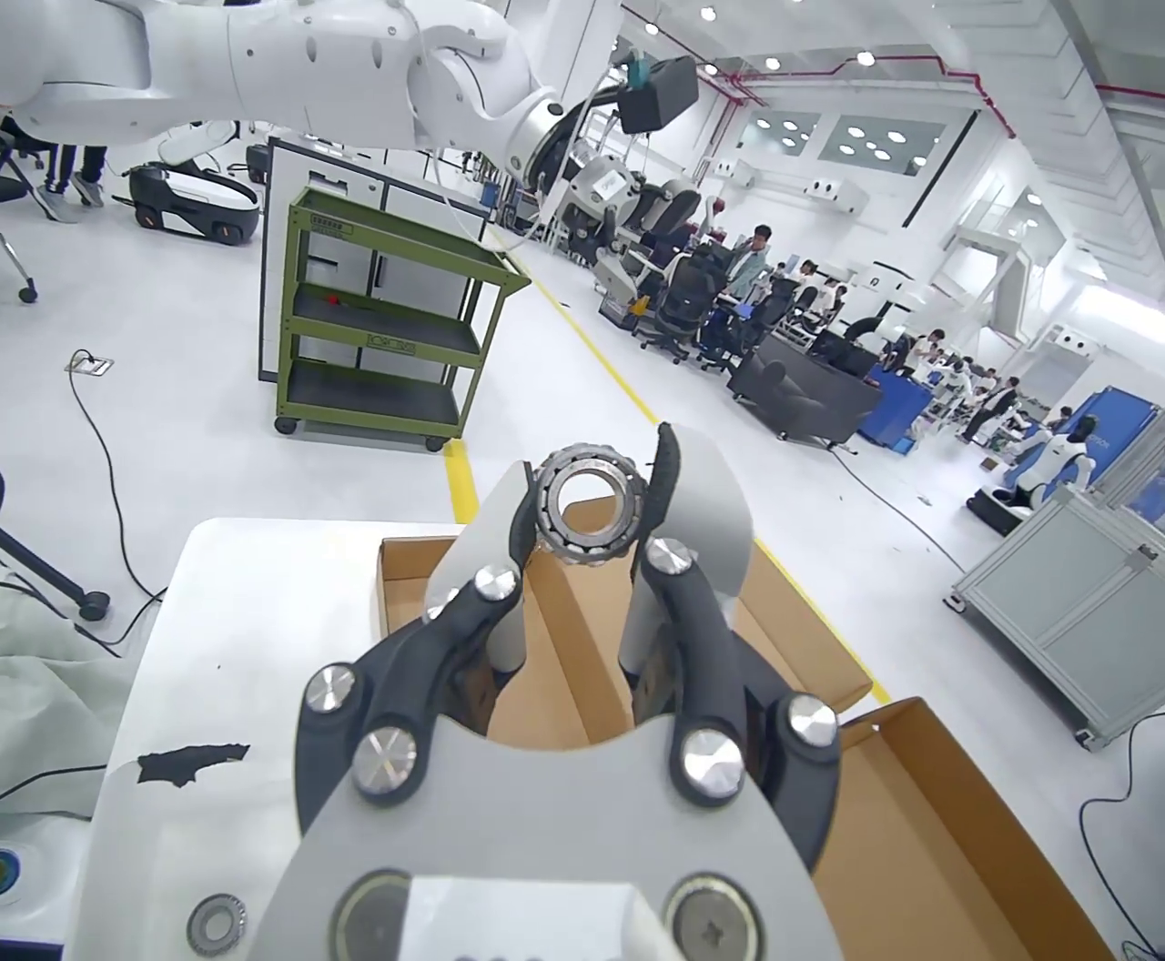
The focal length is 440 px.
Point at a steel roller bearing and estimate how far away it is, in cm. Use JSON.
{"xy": [601, 461], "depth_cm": 12.1}
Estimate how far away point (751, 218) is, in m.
6.082
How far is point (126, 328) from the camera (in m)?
1.579
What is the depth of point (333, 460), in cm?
143.9
